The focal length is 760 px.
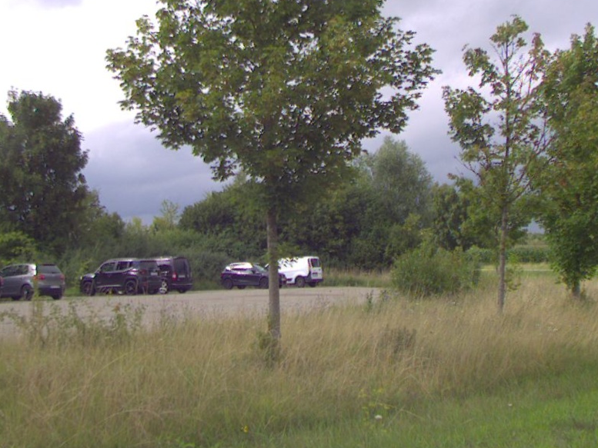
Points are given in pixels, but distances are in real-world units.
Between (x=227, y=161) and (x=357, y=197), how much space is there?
45900mm

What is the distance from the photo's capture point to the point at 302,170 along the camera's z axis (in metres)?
9.98

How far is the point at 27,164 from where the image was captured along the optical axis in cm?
4100

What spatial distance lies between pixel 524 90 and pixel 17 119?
109 ft

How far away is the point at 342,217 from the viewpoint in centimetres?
5667

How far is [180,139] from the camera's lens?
34.0ft

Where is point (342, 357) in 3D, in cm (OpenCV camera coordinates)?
(55, 172, 1029)

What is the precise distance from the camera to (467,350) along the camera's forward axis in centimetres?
1065

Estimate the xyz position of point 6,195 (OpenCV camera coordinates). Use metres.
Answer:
(-16.45, -1.54, 41.63)

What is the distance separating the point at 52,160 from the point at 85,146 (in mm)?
2424

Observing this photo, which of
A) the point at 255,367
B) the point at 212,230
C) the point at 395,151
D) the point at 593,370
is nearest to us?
the point at 255,367

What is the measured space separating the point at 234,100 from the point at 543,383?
17.2ft

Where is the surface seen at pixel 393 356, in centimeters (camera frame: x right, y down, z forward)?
(120, 165, 1000)

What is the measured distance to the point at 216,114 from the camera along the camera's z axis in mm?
9116

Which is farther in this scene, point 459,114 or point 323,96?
point 459,114

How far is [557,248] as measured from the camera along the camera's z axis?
22.4m

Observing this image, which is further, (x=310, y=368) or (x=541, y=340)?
(x=541, y=340)

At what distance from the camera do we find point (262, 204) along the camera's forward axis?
993cm

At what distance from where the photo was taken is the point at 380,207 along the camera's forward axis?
56958 millimetres

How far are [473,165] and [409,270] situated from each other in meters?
7.57

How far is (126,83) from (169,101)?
2.46 feet

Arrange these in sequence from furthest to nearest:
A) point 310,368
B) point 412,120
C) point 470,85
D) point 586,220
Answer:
point 586,220 > point 470,85 > point 412,120 > point 310,368

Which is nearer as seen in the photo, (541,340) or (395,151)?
(541,340)
